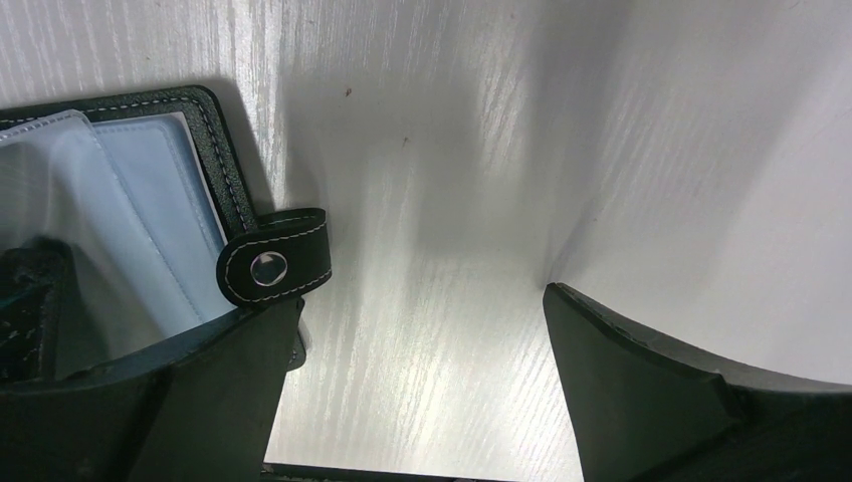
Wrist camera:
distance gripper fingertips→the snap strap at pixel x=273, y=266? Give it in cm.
Close to 5.1 cm.
